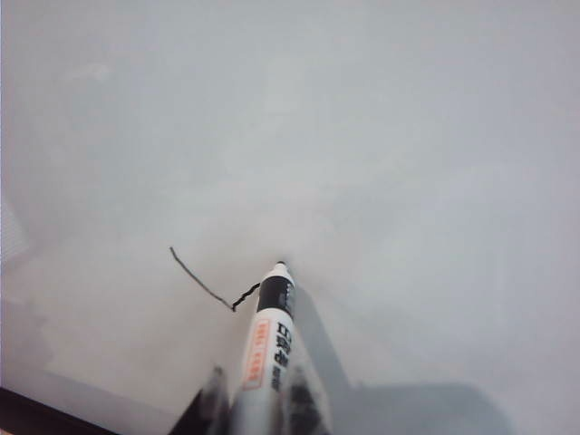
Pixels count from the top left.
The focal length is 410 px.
The distance separating the surface at (x=408, y=401) and the surface at (x=170, y=273) is roughly 14.7 cm.
The surface at (x=330, y=197) appears at a camera distance of 17.4 cm.
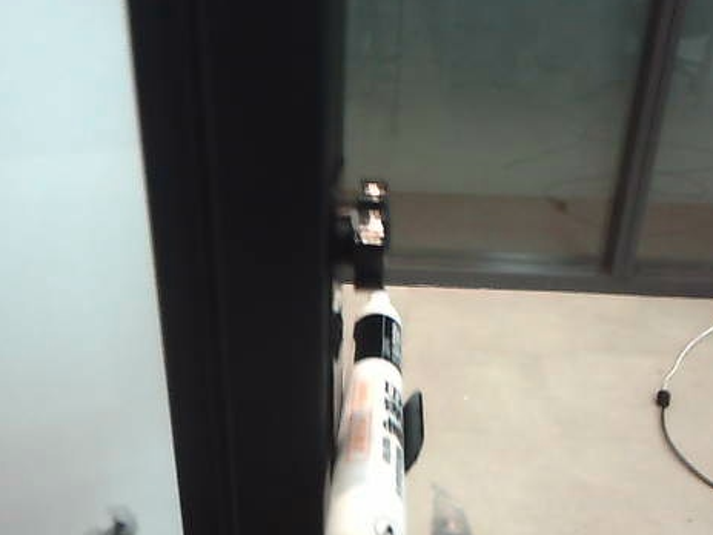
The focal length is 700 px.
The distance separating the pen at (x=368, y=486) and the surface at (x=547, y=57) is roughly 169.1 cm.
The surface at (x=547, y=57) appears at a camera distance of 167.3 cm.
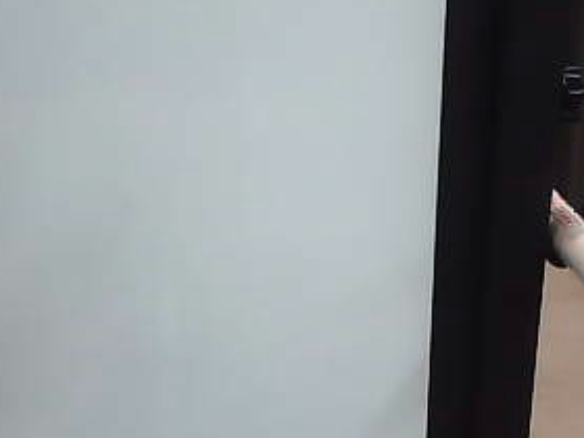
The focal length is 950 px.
The distance separating the surface at (x=313, y=315) and the whiteboard at (x=34, y=153) is roughly 11.3 cm.
The surface at (x=489, y=111) appears at a camera distance of 30.5 cm.
